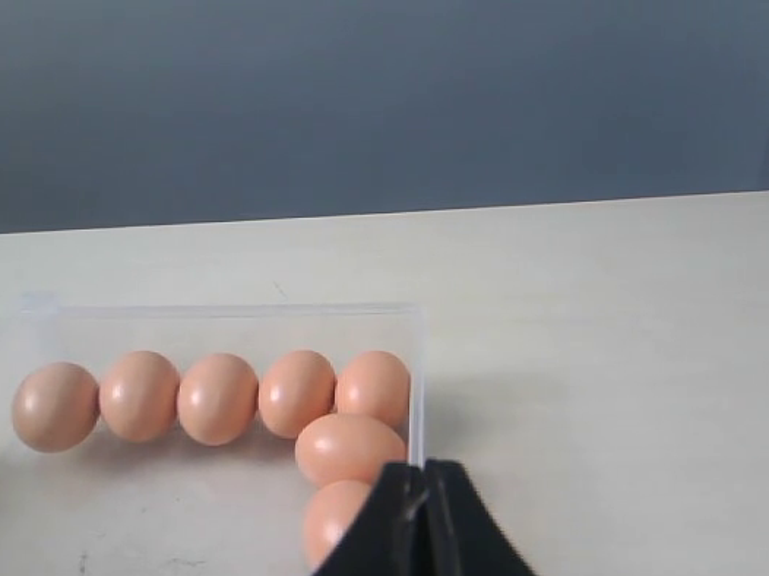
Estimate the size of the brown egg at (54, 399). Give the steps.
Actual span ≈ 4.3 cm
Edges: (54, 363), (54, 451)
Span in the image = 451 − 363 = 88 px
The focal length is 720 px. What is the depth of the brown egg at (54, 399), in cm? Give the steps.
Depth = focal length × actual span / span in the image = 720 × 4.3 / 88 = 35.2 cm
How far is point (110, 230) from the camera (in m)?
0.616
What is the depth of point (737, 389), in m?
0.400
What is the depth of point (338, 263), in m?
0.550
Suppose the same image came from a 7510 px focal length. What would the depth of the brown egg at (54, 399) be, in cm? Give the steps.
Depth = focal length × actual span / span in the image = 7510 × 4.3 / 88 = 367.0 cm
